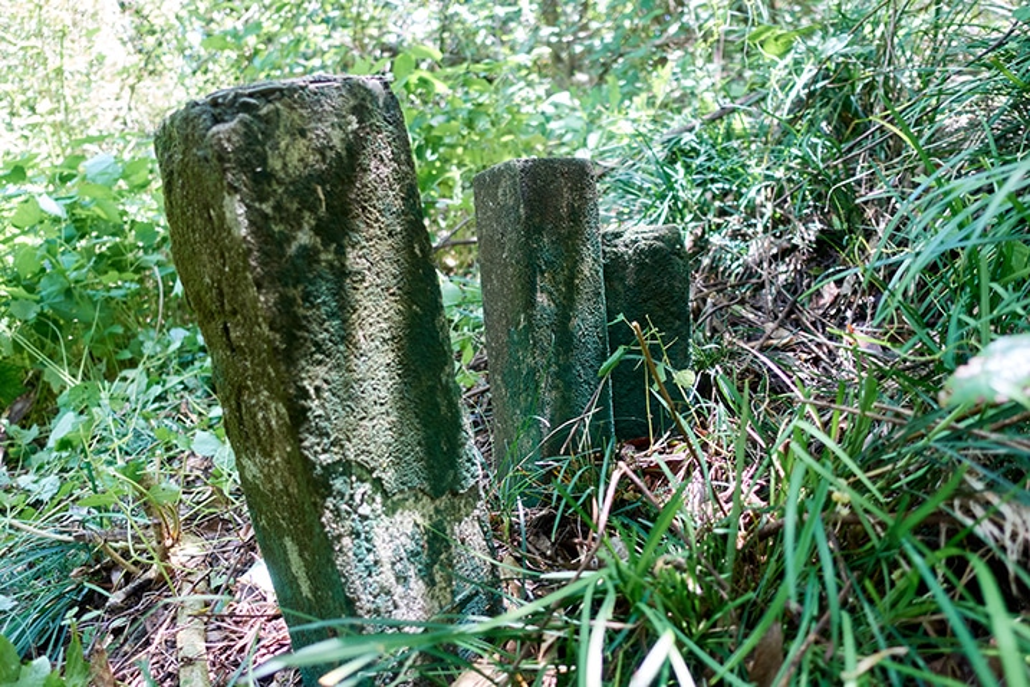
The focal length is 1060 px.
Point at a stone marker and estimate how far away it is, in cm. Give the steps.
Position in the image: (328, 344)
Edge pixels: (263, 85), (397, 615)
Apparent size = √((397 - 263)² + (615 - 85)²) = 547 px
Physical size ≈ 53.5 cm
Depth = focal length · physical size / apparent size = 1060 · 53.5 / 547 = 103.7 cm
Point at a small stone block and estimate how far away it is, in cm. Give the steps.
Position in the image: (543, 305)
Edge pixels: (537, 161), (549, 454)
Apparent size = √((549 - 537)² + (454 - 161)²) = 293 px
Physical size ≈ 39.2 cm
Depth = focal length · physical size / apparent size = 1060 · 39.2 / 293 = 141.8 cm
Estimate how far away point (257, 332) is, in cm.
99.1
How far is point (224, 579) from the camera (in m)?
1.41
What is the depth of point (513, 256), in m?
1.39
